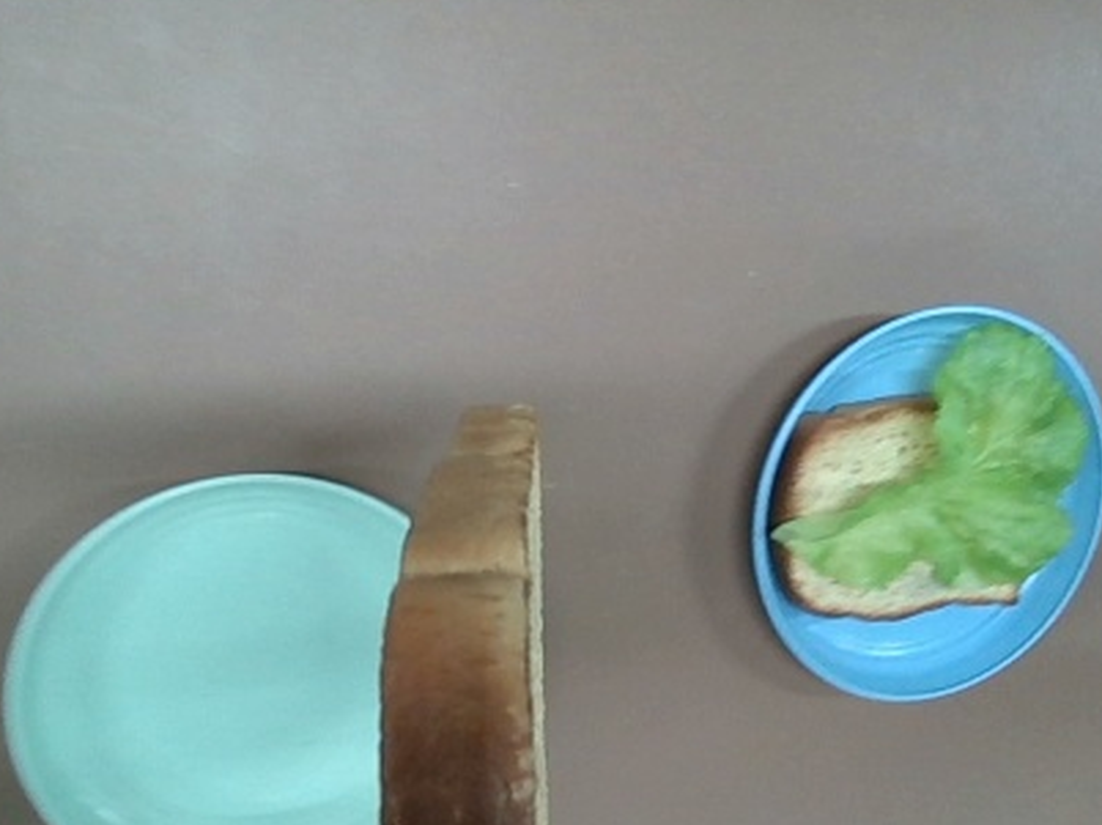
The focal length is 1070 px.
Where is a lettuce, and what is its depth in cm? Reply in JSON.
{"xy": [982, 516], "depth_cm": 50.5}
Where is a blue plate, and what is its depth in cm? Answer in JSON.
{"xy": [927, 653], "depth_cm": 55.2}
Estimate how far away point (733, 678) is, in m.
0.54
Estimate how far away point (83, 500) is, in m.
0.43
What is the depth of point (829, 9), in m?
0.46
